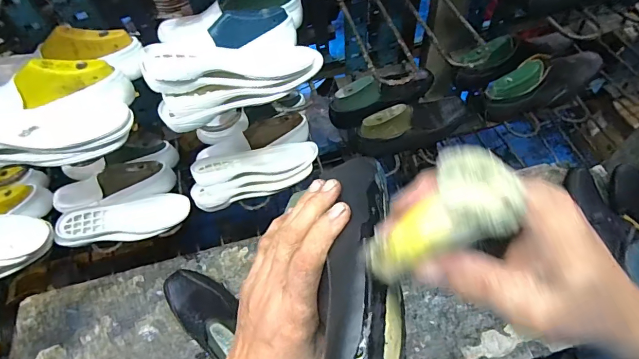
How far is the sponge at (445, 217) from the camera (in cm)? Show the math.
Endpoints: (361, 252), (524, 187)
True size ≈ 9.2 cm
Apparent size = √((524 - 361)² + (252 - 187)²) = 175 px
Focal length ≈ 400 px
Distance from the camera = focal length · true size / apparent size = 400 · 9.2 / 175 = 21.0 cm
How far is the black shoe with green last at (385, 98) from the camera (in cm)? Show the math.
Endpoints: (329, 117), (431, 73)
True size ≈ 24.9 cm
Apparent size = √((431 - 329)² + (117 - 73)²) = 111 px
Distance from the camera = focal length · true size / apparent size = 400 · 24.9 / 111 = 89.7 cm
